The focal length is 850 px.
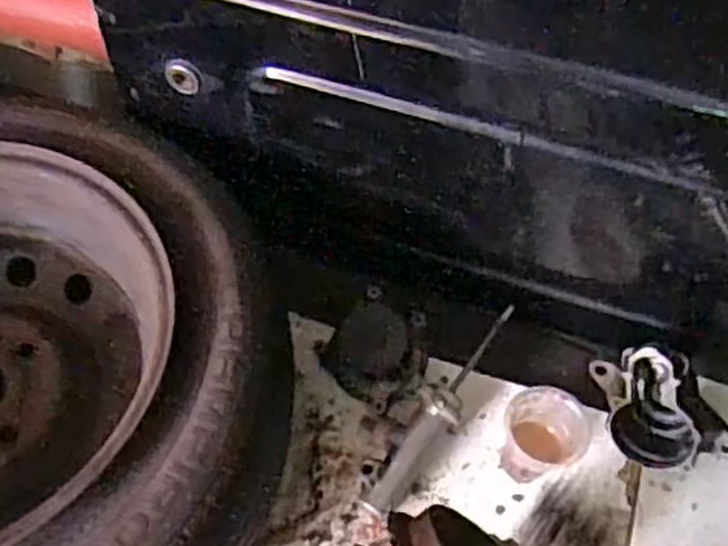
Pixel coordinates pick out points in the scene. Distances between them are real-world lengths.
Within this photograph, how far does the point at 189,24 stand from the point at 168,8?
20mm

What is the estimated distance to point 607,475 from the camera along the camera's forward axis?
78.5cm

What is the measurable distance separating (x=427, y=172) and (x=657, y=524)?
14.60 inches

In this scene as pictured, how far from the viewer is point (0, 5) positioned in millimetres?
841

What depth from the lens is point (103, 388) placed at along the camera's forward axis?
0.732 metres

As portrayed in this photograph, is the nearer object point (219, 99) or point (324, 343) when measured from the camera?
point (219, 99)

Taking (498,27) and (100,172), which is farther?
(100,172)

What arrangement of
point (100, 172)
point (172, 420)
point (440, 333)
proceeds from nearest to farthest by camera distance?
point (172, 420)
point (100, 172)
point (440, 333)

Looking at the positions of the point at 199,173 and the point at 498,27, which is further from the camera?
the point at 199,173

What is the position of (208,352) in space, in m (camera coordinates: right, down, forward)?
(-0.117, 0.060, 0.633)

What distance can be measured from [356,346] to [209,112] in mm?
255

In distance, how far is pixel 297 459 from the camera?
776mm

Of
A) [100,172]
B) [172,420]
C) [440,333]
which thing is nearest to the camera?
[172,420]

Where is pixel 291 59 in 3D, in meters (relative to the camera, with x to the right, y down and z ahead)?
(-0.058, -0.172, 0.681)

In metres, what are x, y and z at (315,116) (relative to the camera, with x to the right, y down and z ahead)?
(-0.042, -0.135, 0.728)

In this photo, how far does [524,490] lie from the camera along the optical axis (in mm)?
773

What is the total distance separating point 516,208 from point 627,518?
0.291 m

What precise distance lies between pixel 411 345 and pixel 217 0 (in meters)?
0.349

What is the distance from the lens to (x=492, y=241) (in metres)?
0.765

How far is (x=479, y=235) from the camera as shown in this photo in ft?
2.500

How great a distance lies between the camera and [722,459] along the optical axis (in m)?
0.792

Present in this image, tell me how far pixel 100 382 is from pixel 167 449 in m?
0.172

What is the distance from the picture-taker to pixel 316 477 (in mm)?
768
